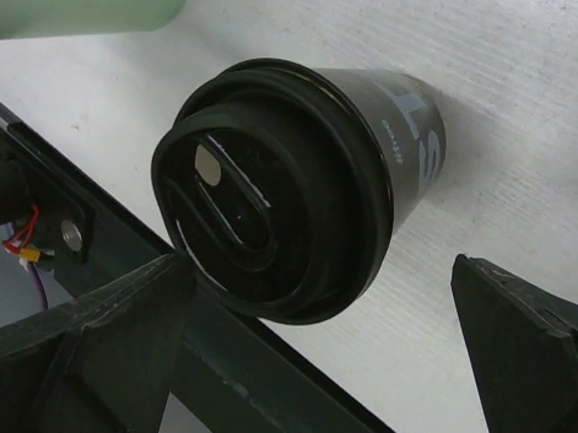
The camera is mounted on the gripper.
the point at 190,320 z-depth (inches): 15.6
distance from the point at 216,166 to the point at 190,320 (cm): 26.4
